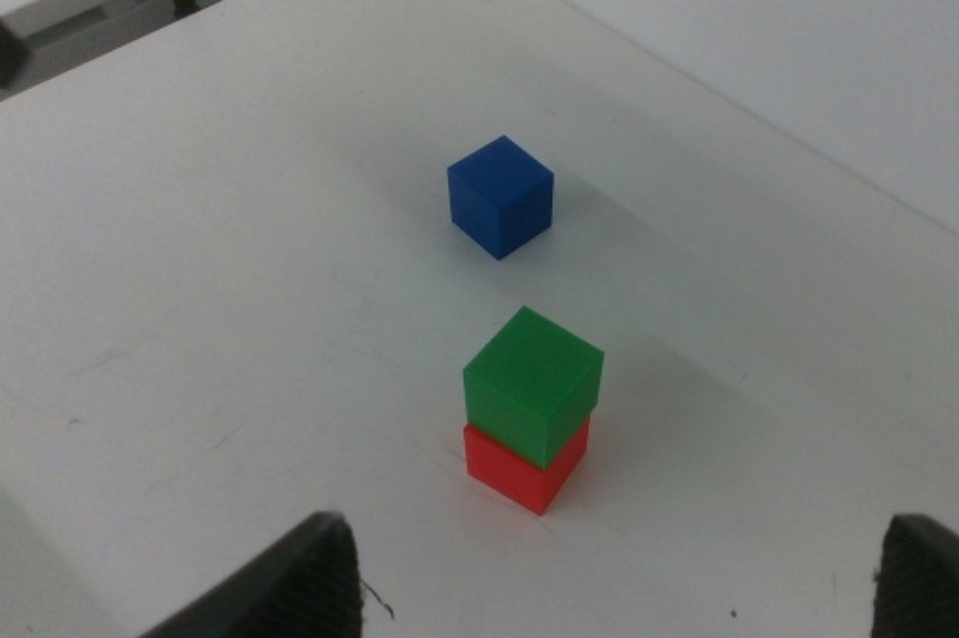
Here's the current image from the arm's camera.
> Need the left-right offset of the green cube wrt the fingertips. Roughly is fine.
Estimate: 3 cm left.
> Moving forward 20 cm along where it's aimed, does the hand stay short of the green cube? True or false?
True
